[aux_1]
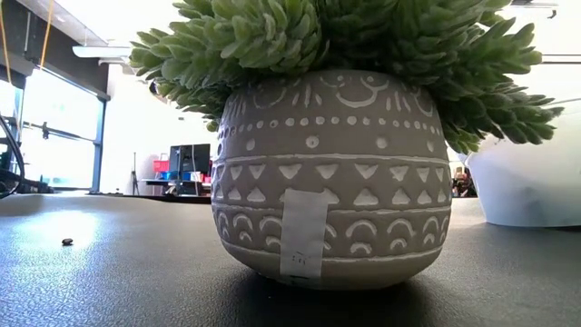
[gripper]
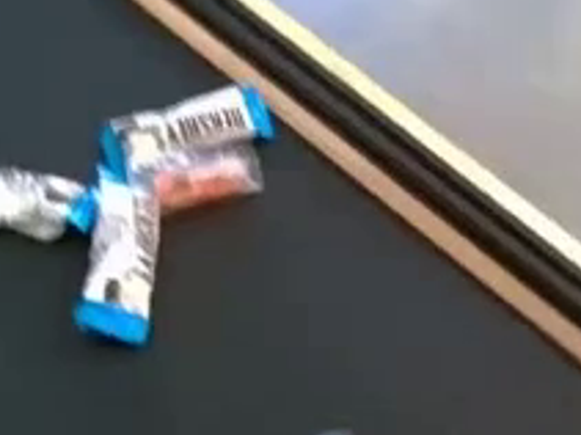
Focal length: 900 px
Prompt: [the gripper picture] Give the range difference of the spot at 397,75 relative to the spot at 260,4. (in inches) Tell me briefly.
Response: About 44.6 inches further away.

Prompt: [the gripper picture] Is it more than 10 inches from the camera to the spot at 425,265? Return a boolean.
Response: true

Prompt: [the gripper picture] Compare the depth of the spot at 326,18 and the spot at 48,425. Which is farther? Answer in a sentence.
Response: That's the spot at 326,18.

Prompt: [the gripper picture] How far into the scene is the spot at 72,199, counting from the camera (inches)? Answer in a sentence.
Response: Its depth is about 18.9 inches.

